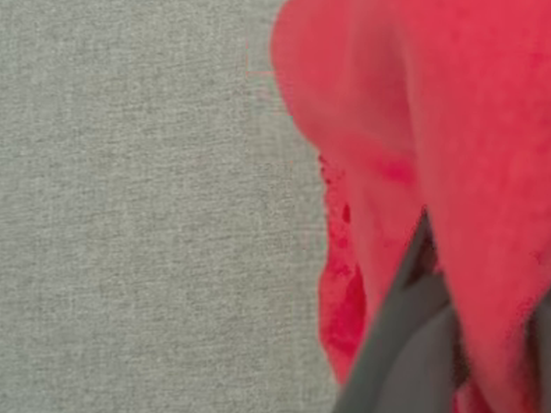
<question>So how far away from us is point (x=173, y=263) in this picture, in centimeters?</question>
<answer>Point (x=173, y=263) is at a depth of 27.2 cm.</answer>
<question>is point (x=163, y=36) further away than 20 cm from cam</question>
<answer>Yes.</answer>
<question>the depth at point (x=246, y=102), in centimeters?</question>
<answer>Point (x=246, y=102) appears at a camera distance of 26.6 cm.</answer>
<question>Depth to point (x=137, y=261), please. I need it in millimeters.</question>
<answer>Along the camera's viewing axis, point (x=137, y=261) is 279 mm out.</answer>
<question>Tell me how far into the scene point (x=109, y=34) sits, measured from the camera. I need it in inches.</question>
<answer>In camera coordinates, point (x=109, y=34) has a depth of 11.7 in.</answer>
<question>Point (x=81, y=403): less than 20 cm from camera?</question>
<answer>No.</answer>
